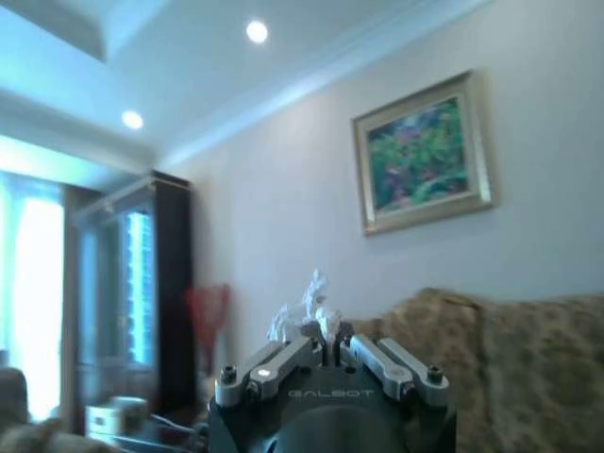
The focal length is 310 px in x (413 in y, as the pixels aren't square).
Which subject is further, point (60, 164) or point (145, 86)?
point (60, 164)

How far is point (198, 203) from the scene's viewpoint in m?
3.118

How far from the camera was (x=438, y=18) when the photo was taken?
202.7 centimetres

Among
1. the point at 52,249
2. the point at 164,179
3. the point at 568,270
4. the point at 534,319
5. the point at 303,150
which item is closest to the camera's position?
the point at 534,319

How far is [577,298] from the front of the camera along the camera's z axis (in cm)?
137.1

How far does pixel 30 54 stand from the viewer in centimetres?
227.7

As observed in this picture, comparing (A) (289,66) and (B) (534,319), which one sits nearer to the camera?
(B) (534,319)

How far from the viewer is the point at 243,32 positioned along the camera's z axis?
2.290m

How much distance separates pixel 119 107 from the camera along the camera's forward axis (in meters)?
2.885

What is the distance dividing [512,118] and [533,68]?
0.740 feet

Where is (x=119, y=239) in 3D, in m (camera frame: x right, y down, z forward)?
(-1.856, 0.064, 3.082)

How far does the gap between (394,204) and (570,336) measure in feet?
3.425

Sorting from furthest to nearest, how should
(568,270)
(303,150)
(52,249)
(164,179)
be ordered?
(52,249)
(164,179)
(303,150)
(568,270)

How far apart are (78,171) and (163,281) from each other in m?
1.496

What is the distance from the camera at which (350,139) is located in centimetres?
228.1

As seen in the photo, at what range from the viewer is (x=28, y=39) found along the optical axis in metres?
2.173

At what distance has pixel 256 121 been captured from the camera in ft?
9.173

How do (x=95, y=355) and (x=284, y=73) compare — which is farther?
(x=95, y=355)

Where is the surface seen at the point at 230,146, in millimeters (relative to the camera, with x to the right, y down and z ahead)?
(-699, -601, 2939)

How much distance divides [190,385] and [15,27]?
240.4 cm

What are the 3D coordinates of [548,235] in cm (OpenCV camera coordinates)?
(131.0, 2.0, 163.1)

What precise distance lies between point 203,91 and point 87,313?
224.8 cm

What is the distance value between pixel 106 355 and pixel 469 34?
146.17 inches
